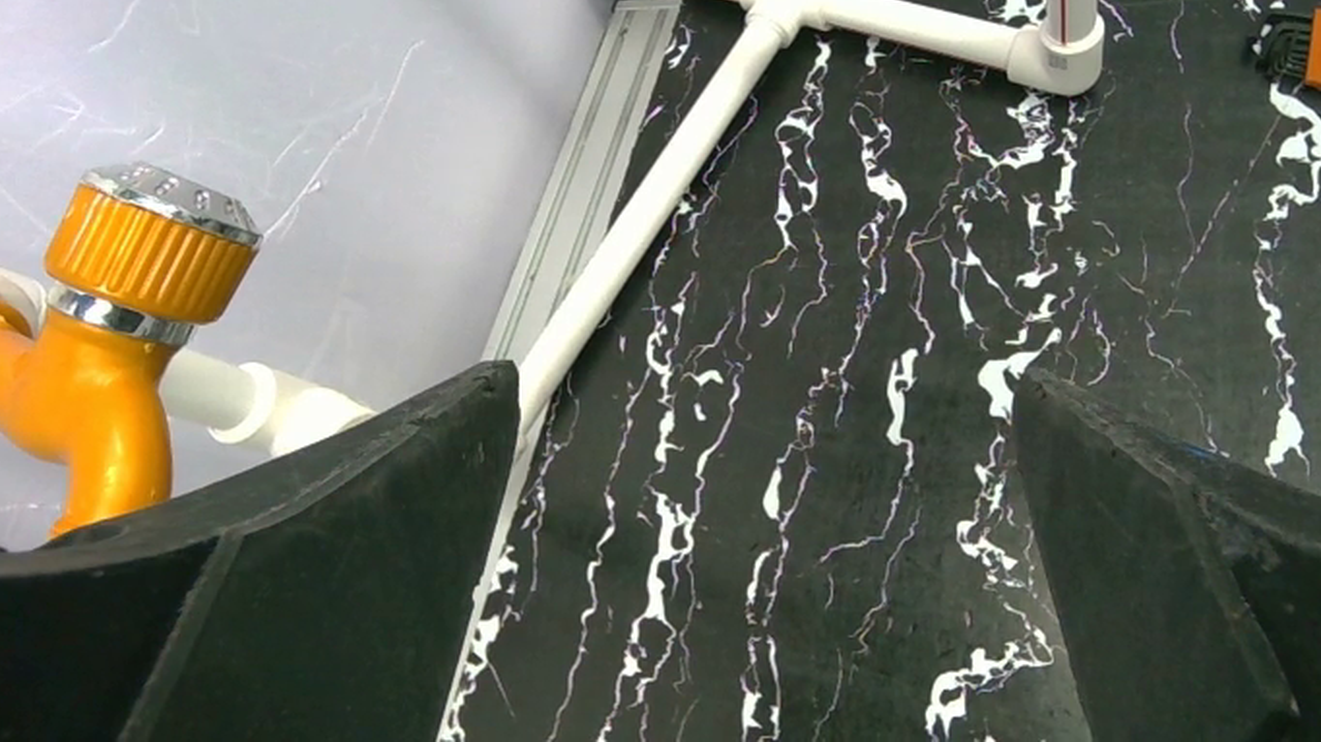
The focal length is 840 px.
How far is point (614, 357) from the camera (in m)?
0.497
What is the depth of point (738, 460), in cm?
44.7
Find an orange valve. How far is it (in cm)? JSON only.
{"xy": [153, 247], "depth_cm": 18.3}
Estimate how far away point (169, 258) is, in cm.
18.5
